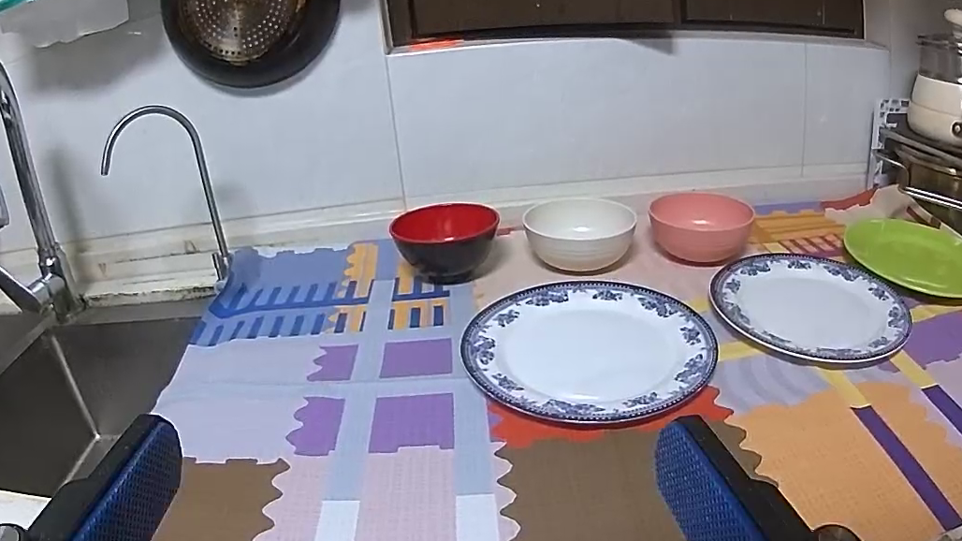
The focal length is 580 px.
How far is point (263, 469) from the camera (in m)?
0.38
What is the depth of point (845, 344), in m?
0.40
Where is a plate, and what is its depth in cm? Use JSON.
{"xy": [557, 352], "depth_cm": 46.8}
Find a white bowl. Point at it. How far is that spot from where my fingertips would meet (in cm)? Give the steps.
Where the fingertips would meet: pixel (417, 405), depth: about 13.1 cm
White bowl: pixel (589, 221), depth: about 65.6 cm
Forward = object depth - fingertip depth = 65.6 - 13.1 = 52.5 cm
Right of the fingertips: about 20.1 cm
Down from the fingertips: about -7.5 cm
Straight-line distance = sqrt(forward^2 + right^2 + down^2) = sqrt(52.5^2 + 20.1^2 + (-7.5)^2) = 56.7 cm
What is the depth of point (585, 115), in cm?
67.7
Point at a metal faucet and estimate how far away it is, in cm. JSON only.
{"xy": [52, 292], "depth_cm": 64.8}
